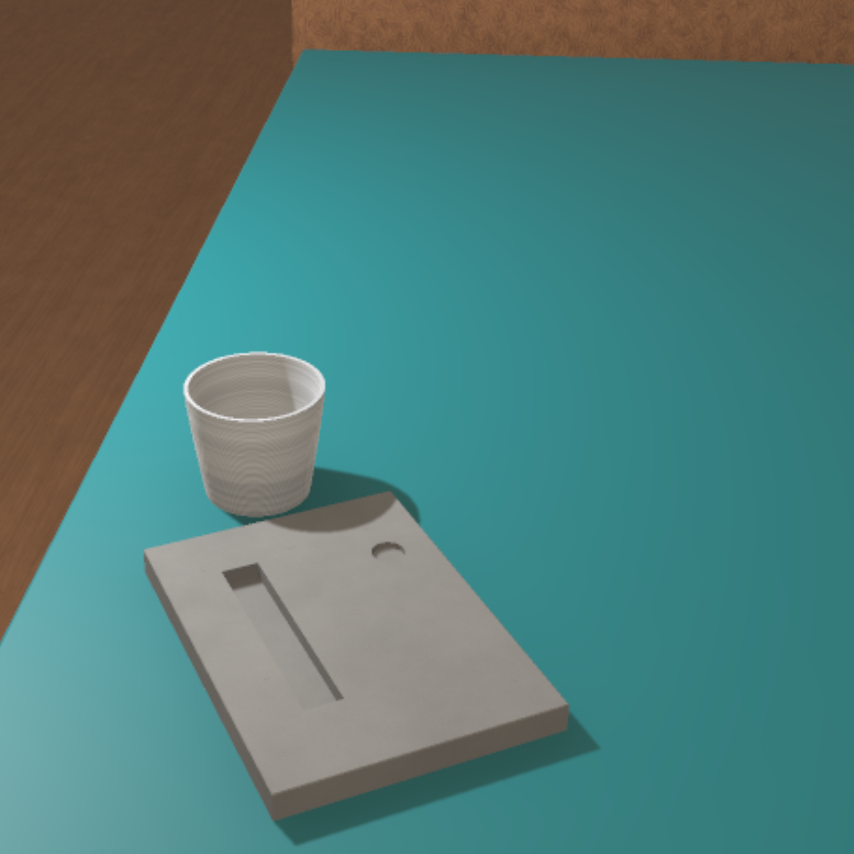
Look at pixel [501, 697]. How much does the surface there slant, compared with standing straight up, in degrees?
Approx. 90 degrees

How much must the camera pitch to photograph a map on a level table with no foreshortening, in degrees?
Approx. 59 degrees

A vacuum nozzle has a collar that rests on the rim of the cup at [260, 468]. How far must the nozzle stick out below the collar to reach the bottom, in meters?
Approx. 0.058 m

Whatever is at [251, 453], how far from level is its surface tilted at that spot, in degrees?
Approx. 83 degrees

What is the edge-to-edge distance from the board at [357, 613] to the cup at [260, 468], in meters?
Approx. 0.019 m

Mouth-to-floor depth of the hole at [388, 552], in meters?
Approx. 0.003 m

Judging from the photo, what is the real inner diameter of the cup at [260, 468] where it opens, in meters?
Approx. 0.067 m

